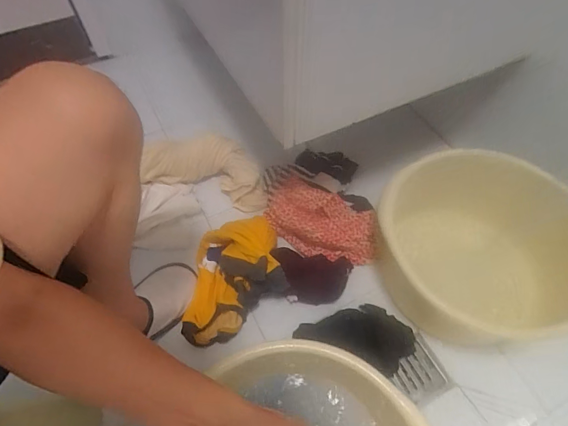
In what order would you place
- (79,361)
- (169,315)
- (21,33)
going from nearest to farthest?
(79,361), (169,315), (21,33)

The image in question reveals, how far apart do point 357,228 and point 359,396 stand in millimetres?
316

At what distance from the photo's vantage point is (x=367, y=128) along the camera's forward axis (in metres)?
1.107

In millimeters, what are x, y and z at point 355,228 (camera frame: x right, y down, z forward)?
(141, 31, 721)

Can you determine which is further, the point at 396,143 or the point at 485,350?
the point at 396,143

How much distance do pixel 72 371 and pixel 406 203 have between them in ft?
1.999

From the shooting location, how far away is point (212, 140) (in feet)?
2.693

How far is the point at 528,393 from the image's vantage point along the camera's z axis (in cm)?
60.4

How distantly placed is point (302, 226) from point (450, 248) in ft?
0.964

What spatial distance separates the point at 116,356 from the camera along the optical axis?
0.308 metres

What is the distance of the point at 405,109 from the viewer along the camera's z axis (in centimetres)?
99.3

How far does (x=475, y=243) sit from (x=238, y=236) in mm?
450

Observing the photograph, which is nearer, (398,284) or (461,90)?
(398,284)

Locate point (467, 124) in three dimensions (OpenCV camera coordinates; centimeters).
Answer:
(49.7, -24.0, 99.2)

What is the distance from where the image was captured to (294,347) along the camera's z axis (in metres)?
0.485

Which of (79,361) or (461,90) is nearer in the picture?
(79,361)

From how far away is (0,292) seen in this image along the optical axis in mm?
274

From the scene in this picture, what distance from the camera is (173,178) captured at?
31.27 inches

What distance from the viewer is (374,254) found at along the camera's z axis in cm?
73.0

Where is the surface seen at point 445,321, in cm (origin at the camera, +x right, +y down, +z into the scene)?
(29.7, 19.9, 67.2)

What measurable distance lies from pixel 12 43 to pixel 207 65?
60.6cm

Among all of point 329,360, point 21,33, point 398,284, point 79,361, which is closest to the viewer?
point 79,361

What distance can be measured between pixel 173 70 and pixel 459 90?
856mm
